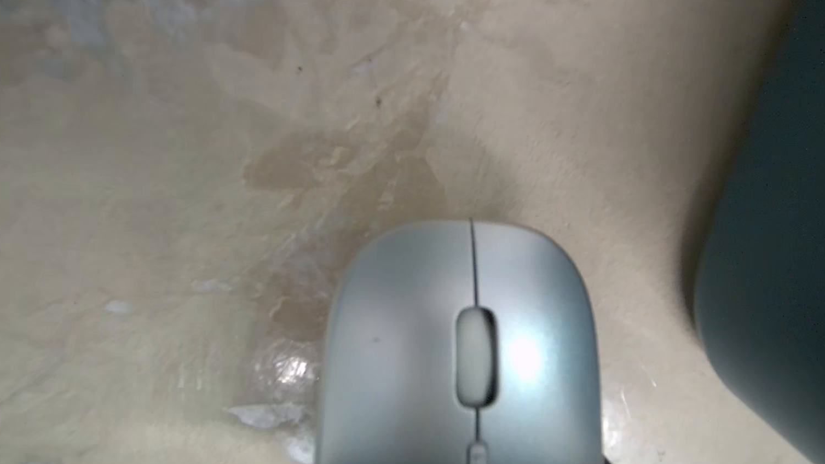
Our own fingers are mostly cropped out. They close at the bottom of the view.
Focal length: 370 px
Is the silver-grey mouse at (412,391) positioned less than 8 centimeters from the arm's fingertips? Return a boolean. true
